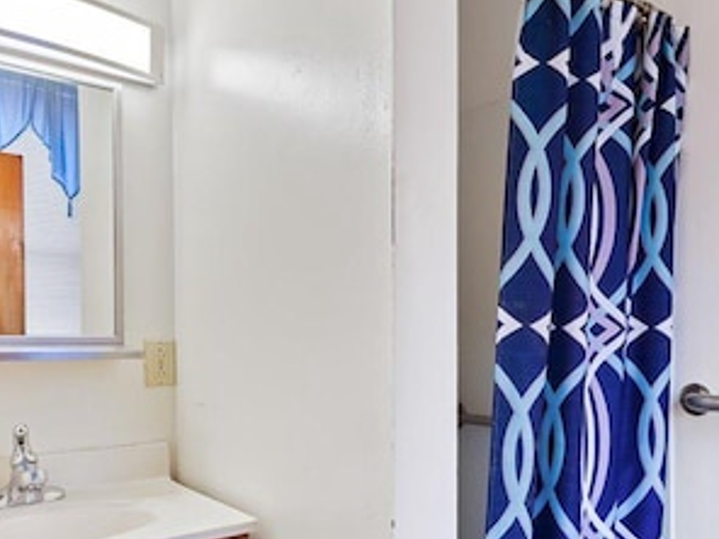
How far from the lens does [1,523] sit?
119 centimetres

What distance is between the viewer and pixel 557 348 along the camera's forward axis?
1.21 metres

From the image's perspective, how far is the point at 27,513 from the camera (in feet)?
4.02

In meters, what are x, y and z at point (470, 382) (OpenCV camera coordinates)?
(0.32, 0.33, 1.77)

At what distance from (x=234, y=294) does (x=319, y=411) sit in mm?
367

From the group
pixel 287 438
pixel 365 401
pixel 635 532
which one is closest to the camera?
pixel 365 401

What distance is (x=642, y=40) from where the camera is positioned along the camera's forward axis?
1.44 meters

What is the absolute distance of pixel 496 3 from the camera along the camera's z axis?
1.91 meters

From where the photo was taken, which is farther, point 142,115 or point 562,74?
point 142,115

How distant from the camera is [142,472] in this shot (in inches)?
57.4

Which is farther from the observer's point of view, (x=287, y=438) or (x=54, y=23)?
(x=54, y=23)

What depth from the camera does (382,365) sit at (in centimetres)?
91

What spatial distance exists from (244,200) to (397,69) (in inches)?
18.6

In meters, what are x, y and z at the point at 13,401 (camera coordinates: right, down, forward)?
(-0.72, 0.29, 1.35)

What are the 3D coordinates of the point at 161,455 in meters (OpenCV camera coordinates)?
(-0.46, 0.45, 1.49)

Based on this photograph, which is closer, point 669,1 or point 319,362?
point 319,362

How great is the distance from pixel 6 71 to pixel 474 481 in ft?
4.88

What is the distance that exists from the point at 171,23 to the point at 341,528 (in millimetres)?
1245

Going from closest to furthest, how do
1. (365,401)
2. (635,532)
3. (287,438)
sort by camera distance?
(365,401) < (287,438) < (635,532)

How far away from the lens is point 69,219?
1.41 m

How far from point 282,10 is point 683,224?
3.37 ft

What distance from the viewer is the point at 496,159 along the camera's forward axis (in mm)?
1811

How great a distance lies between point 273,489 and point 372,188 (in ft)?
1.94
